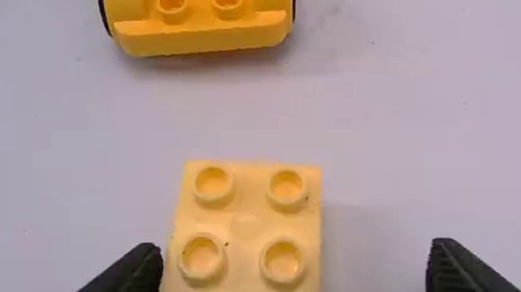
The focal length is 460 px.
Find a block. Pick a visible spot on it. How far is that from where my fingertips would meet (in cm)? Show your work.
Where the fingertips would meet: pixel (298, 267), depth: about 9.5 cm
Block: pixel (246, 222), depth: about 9.3 cm
Forward = object depth - fingertip depth = 9.3 - 9.5 = -0.2 cm
Right of the fingertips: about -1.1 cm
Down from the fingertips: about -1.0 cm
Straight-line distance = sqrt(forward^2 + right^2 + down^2) = sqrt((-0.2)^2 + (-1.1)^2 + (-1.0)^2) = 1.5 cm
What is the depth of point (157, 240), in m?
0.115
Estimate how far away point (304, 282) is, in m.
0.087
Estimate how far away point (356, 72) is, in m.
0.152
